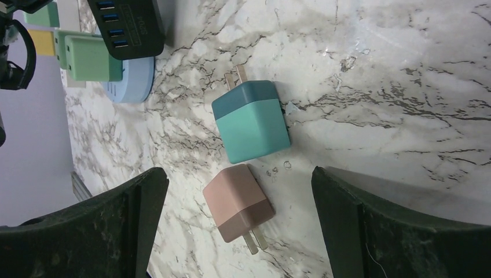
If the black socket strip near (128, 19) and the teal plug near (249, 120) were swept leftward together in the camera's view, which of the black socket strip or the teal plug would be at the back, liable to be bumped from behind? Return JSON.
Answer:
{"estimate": "the teal plug"}
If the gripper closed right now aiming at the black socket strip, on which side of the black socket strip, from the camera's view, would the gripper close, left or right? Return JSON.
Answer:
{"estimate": "right"}
